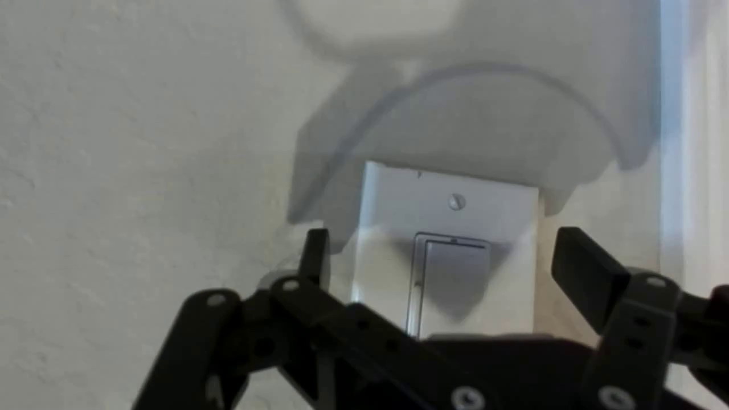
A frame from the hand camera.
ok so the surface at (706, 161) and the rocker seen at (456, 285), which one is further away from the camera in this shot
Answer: The surface at (706, 161)
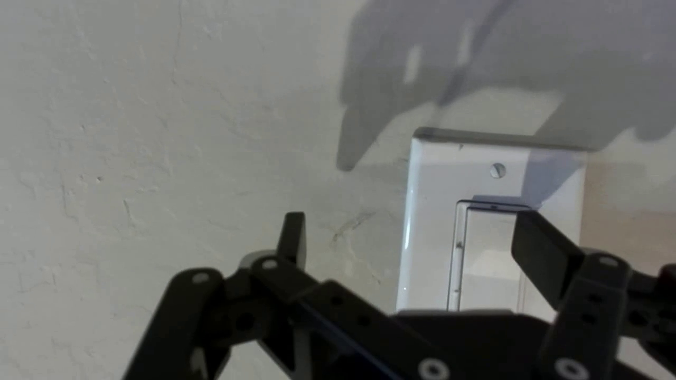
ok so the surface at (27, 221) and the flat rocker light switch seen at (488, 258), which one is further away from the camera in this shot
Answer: The surface at (27, 221)
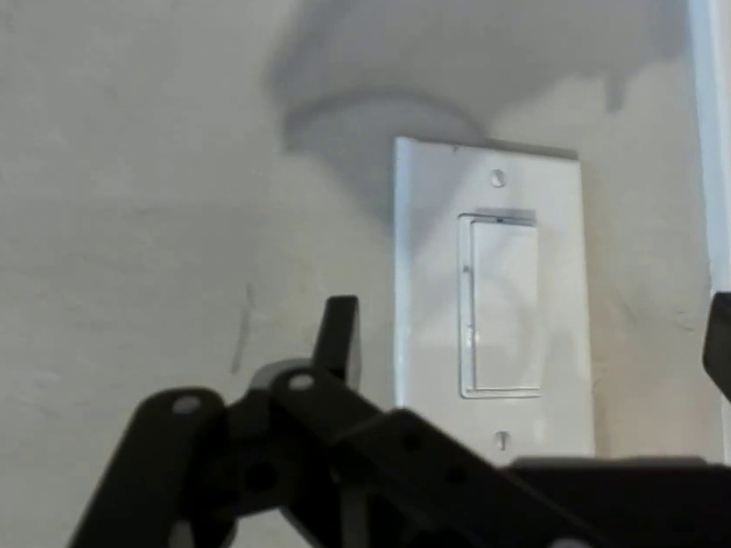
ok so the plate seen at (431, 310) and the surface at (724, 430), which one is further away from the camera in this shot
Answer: The surface at (724, 430)
